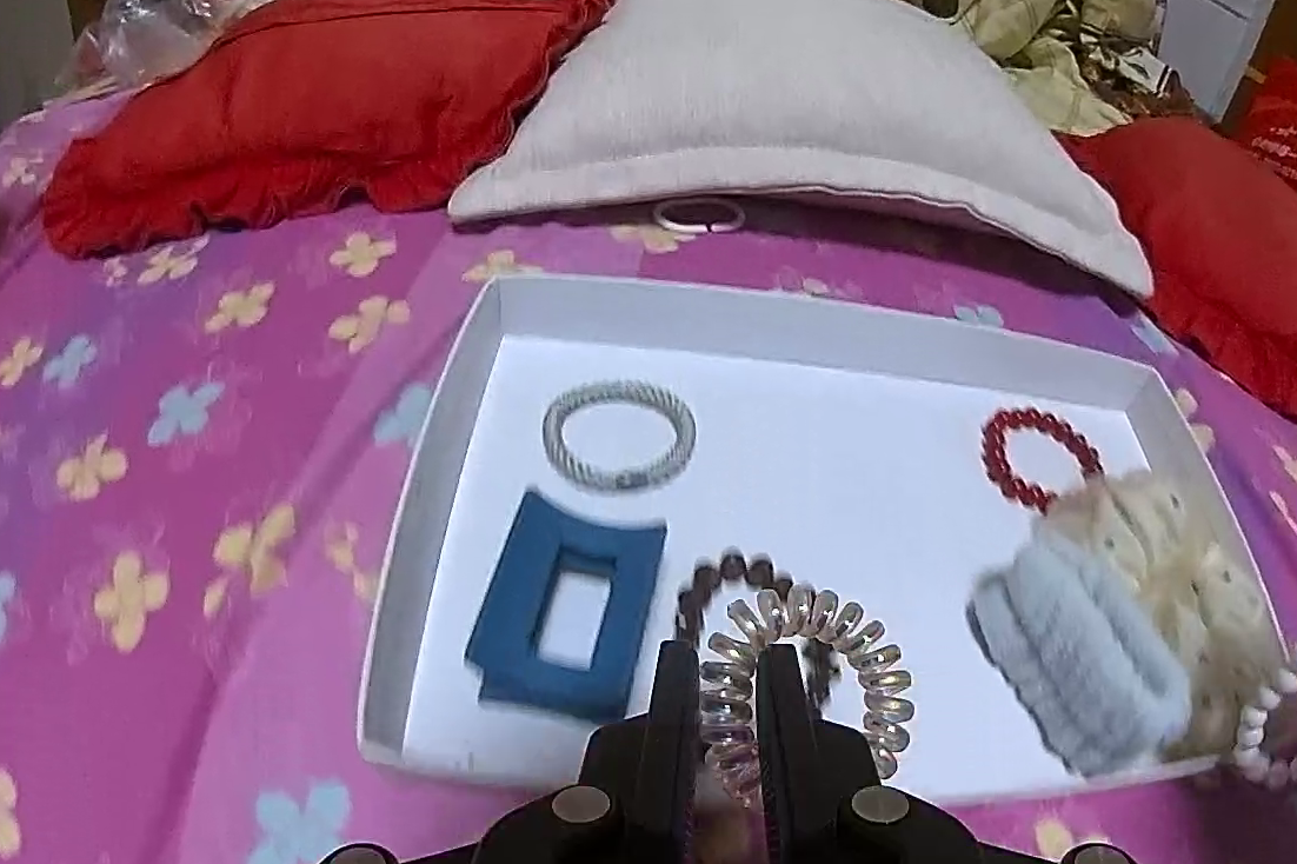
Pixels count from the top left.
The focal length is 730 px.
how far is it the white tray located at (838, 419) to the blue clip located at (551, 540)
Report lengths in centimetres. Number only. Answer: 14.4
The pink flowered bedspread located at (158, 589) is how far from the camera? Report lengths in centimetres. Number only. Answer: 20.7
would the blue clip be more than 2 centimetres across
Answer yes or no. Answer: yes
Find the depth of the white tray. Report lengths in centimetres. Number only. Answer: 30.8
